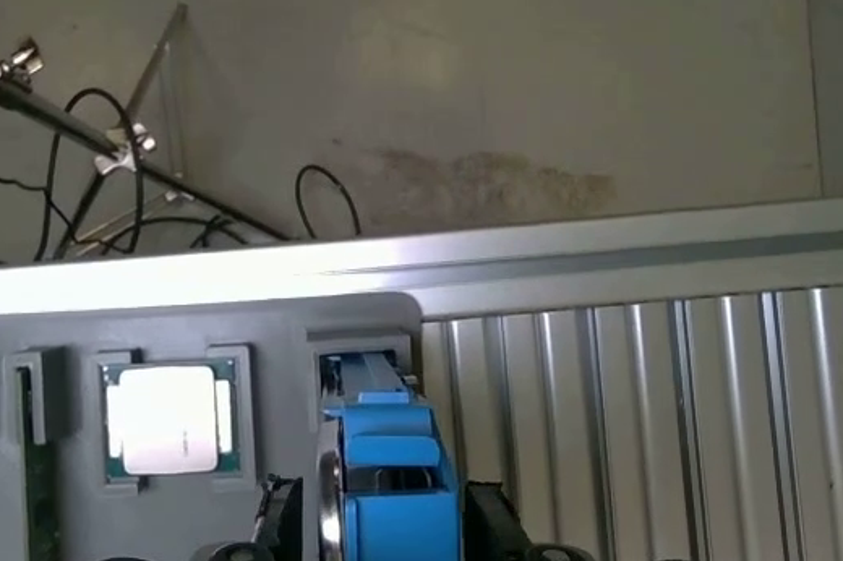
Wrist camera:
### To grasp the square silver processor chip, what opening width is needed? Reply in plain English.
The real-world width of the square silver processor chip is close to 4.8 cm.

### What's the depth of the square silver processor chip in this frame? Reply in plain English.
The range from the camera to the square silver processor chip is 25.3 cm.

